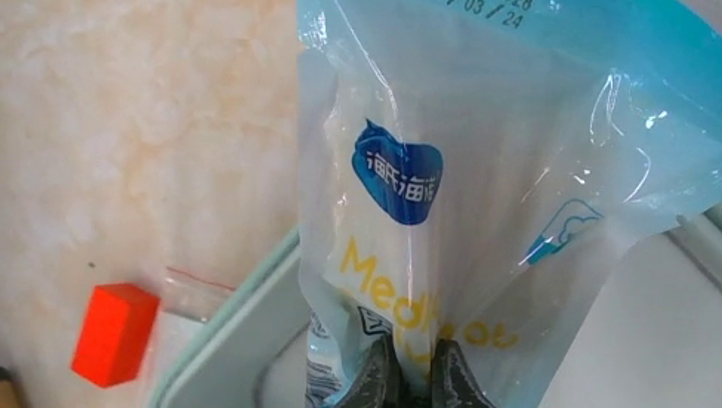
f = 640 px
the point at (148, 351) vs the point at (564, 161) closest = the point at (564, 161)
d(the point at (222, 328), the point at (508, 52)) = 168 millimetres
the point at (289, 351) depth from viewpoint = 322 millimetres
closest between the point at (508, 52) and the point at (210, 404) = the point at (508, 52)
